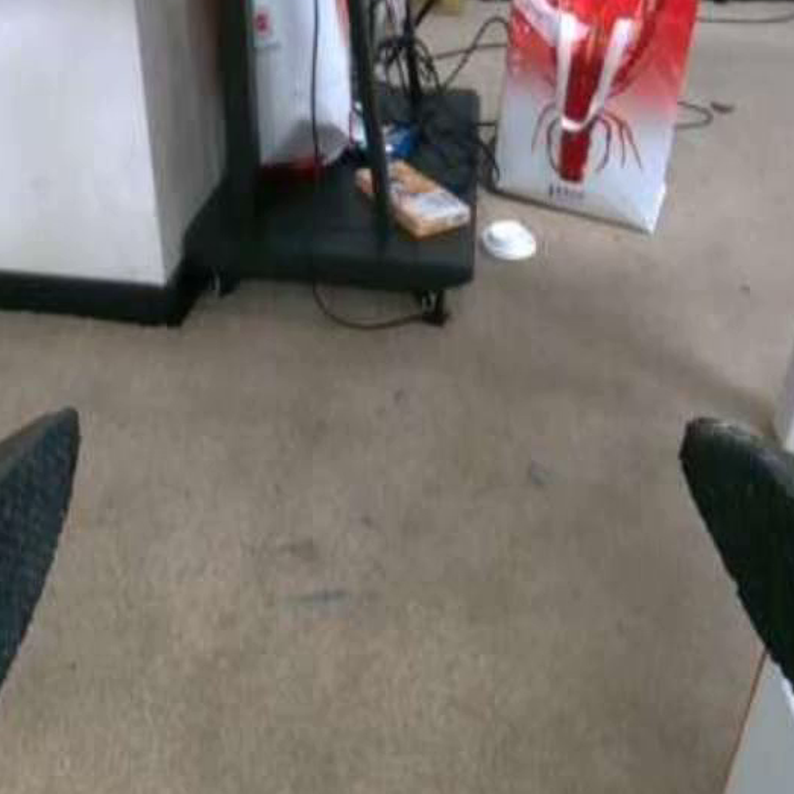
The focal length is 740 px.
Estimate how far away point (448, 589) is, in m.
0.702
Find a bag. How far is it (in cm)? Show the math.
Location: (598, 22)
Endpoints: (507, 70), (677, 100)
Size in the image = sqrt((677 - 507)**2 + (100 - 70)**2) = 173 px
Real size ~ 27.4 cm
Depth = focal length * real size / size in the image = 740 * 27.4 / 173 = 117.2 cm
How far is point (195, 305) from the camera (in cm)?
108.6
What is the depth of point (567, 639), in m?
0.657
